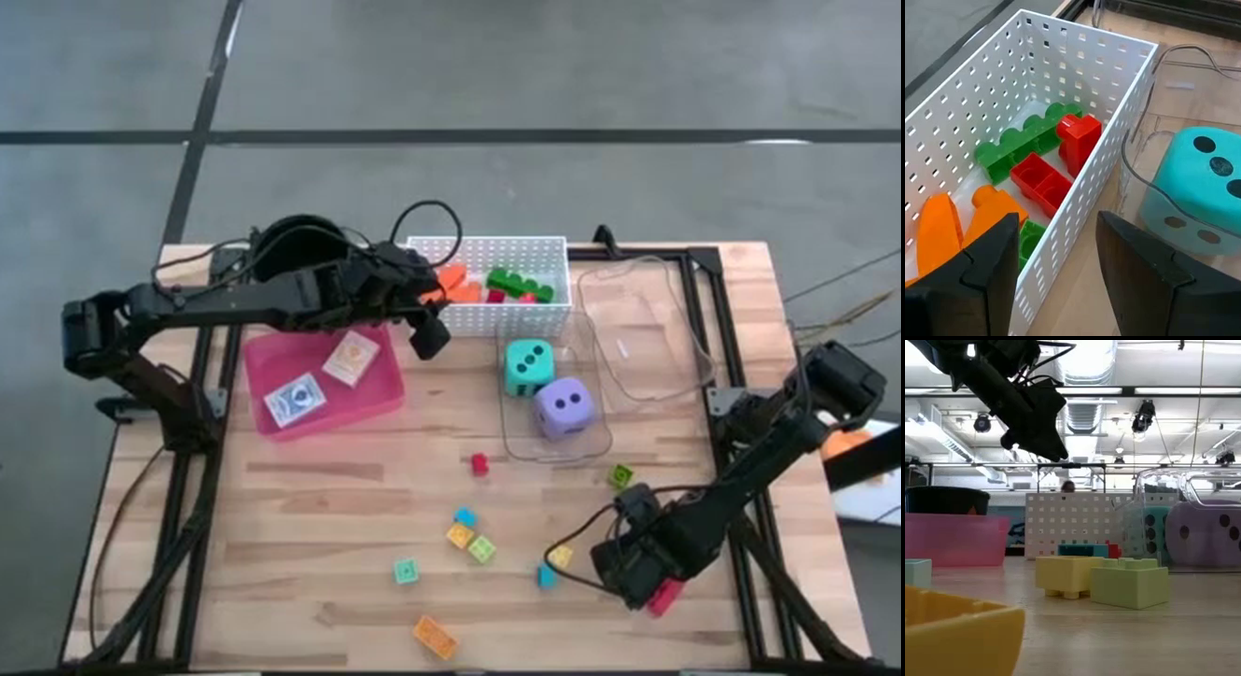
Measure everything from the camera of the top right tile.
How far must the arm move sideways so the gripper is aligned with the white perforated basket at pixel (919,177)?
Left: 0.111 m.
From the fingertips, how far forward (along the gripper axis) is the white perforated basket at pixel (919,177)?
About 0.151 m.
